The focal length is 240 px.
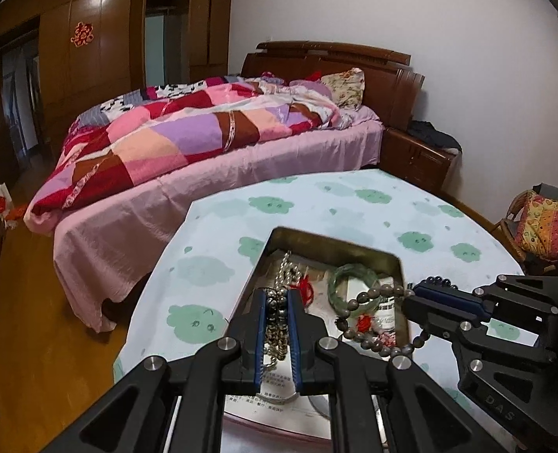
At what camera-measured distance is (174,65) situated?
2.601 metres

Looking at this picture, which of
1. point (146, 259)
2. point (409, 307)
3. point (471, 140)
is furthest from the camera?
point (471, 140)

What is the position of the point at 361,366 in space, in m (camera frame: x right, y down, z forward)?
(0.026, 0.044, 0.064)

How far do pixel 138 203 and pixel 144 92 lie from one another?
149.4cm

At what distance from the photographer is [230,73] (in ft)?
9.782

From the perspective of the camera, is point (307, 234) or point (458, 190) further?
point (458, 190)

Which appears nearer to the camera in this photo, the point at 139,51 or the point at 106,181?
the point at 106,181

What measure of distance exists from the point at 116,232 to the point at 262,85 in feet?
4.638

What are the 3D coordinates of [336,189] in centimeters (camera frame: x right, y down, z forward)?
(10.1, -6.5, 41.7)

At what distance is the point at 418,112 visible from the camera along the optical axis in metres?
1.532

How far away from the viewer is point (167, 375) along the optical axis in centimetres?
6.1

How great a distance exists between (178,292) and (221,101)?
112.2 cm

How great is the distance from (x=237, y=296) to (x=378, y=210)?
27.6cm

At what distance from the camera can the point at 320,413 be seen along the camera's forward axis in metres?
0.145

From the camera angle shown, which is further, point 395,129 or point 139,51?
point 139,51

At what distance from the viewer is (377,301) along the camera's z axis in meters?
0.229

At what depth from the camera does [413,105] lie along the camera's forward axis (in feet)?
4.534

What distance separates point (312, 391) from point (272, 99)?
1.403 metres

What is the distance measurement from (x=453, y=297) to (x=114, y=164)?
0.850 metres

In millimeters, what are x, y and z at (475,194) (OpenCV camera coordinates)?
(1538, -263, 1411)

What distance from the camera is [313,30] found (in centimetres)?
180.1

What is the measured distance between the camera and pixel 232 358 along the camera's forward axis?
0.071 metres

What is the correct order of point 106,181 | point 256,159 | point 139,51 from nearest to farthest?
point 106,181, point 256,159, point 139,51
